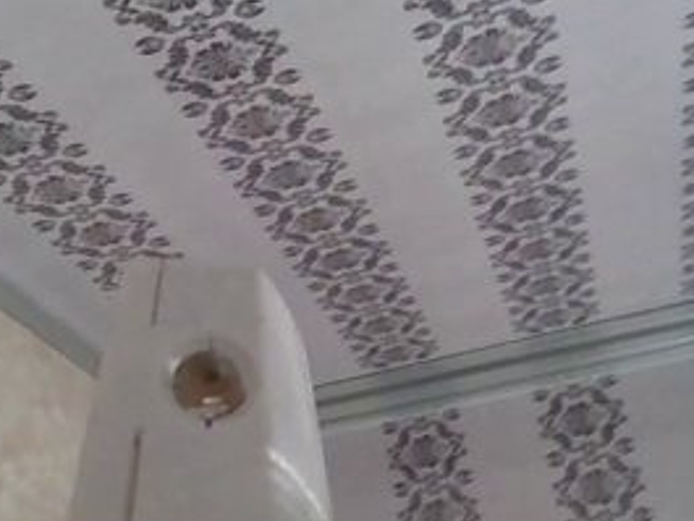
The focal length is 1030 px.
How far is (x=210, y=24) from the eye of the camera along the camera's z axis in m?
0.534

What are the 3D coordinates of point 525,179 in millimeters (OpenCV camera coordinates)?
(114, -52, 708)

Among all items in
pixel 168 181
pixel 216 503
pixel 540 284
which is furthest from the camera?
pixel 540 284

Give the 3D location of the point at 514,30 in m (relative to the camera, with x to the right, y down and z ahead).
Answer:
(0.086, -0.121, 0.578)

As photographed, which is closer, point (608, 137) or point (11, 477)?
point (11, 477)

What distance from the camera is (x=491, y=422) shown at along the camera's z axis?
927 millimetres

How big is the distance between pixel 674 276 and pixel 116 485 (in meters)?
0.842

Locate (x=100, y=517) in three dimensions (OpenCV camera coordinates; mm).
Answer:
(-14, 15, 58)

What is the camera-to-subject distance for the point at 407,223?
0.735 m

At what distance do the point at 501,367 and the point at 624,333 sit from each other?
0.105 metres

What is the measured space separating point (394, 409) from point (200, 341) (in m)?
0.888

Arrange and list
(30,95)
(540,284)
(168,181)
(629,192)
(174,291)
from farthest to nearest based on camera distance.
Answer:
(540,284) → (629,192) → (168,181) → (30,95) → (174,291)

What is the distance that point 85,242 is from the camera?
0.687 metres

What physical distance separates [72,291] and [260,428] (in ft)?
2.292

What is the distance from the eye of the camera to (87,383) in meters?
0.757

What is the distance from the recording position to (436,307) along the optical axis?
0.853m

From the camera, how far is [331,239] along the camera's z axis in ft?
2.420

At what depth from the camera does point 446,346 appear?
36.12 inches

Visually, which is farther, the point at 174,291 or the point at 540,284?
the point at 540,284

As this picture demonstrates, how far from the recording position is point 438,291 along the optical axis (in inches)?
32.69

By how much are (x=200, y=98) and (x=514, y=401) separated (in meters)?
0.469

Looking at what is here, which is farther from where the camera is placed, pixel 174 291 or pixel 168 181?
pixel 168 181

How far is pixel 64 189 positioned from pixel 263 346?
58.7cm
